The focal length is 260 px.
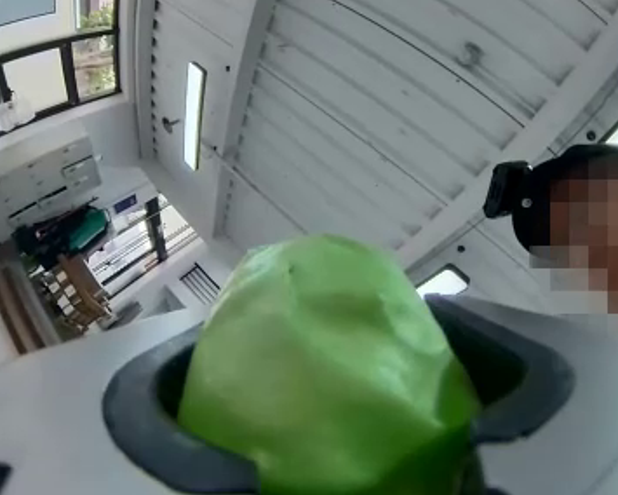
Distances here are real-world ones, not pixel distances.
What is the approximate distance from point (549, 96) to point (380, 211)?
1.38m

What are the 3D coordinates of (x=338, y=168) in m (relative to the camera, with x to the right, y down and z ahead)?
(0.226, -0.606, 1.954)

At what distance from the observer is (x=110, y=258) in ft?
18.53

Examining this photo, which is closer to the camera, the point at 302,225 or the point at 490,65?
the point at 490,65

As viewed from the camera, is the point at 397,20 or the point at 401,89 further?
the point at 401,89

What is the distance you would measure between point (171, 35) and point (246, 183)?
73.79 inches

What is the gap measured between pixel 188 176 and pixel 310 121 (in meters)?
2.44

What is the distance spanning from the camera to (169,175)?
3.96 m

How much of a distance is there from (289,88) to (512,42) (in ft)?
4.98

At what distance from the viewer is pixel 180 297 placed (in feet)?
26.73

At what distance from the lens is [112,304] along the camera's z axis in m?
6.84

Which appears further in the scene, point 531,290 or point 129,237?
point 129,237

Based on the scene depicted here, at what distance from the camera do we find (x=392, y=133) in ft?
4.99

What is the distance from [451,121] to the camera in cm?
125.9

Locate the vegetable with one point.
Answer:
(328, 410)

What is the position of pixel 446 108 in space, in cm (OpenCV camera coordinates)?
(79.1, -76.0, 122.9)

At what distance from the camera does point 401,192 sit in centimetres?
177.8

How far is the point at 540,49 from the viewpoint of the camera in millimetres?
749
